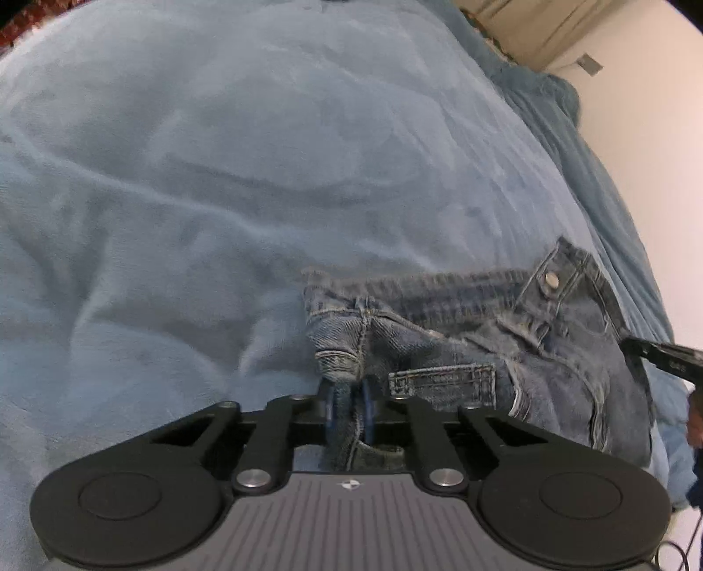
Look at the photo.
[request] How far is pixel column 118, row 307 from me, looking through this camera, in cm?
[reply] 15.6
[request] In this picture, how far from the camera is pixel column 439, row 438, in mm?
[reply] 78
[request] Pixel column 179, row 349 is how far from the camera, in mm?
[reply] 165
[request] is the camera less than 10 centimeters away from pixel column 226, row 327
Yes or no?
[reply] No.
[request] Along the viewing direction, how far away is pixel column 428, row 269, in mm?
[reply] 256
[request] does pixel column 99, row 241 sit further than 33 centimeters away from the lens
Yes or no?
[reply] No.
